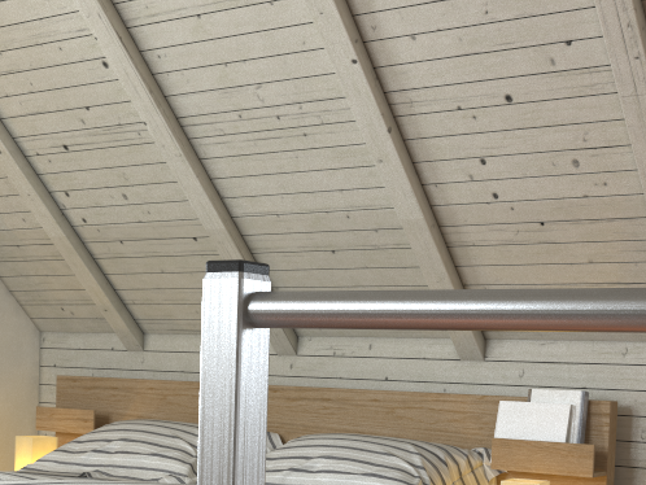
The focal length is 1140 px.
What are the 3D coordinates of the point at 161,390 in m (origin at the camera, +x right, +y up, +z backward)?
(-0.49, -0.45, -3.42)

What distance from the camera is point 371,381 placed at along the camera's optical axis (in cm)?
312

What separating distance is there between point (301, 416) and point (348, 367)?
0.19m

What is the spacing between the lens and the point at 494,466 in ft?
8.78

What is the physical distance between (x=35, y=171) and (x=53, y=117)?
0.25 m

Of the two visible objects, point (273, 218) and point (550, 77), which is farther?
point (273, 218)

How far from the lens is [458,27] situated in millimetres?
2374

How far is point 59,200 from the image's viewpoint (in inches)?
132

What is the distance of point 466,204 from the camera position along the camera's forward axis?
2666 millimetres

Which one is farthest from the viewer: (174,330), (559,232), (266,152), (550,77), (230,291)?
(174,330)

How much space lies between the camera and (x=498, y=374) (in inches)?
114

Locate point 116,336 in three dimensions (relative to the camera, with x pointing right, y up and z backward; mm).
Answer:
(-667, -304, -3696)

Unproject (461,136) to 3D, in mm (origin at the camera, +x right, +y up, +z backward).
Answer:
(301, 225, -2544)

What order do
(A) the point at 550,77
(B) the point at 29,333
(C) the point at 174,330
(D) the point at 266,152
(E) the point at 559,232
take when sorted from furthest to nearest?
(B) the point at 29,333 > (C) the point at 174,330 > (D) the point at 266,152 > (E) the point at 559,232 > (A) the point at 550,77

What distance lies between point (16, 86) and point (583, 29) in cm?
155

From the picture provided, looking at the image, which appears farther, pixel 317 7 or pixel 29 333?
pixel 29 333

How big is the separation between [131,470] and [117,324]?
69 cm

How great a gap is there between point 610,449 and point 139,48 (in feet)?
4.77

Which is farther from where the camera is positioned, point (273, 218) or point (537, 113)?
point (273, 218)

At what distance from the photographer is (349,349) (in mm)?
3174

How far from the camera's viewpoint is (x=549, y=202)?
2554mm

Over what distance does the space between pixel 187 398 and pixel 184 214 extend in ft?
1.88

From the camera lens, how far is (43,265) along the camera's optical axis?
3.61 m
